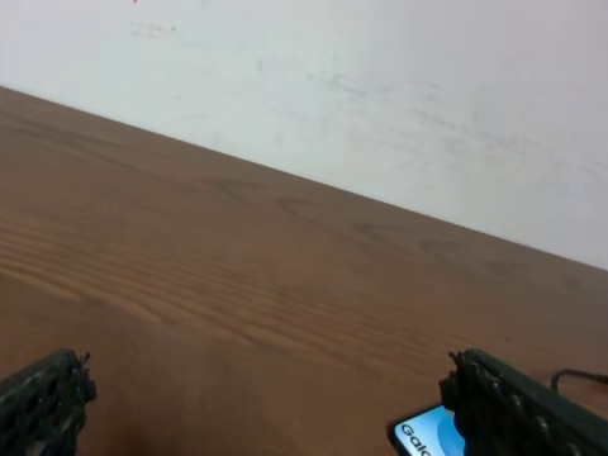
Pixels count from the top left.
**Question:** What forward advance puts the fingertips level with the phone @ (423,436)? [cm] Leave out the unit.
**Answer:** 12.4

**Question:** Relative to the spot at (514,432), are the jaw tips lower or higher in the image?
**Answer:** Higher

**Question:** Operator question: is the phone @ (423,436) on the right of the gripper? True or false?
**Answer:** True

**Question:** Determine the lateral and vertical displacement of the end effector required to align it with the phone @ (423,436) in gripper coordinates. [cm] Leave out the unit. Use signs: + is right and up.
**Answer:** (11.2, -18.6)

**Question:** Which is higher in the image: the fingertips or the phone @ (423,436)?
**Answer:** The fingertips

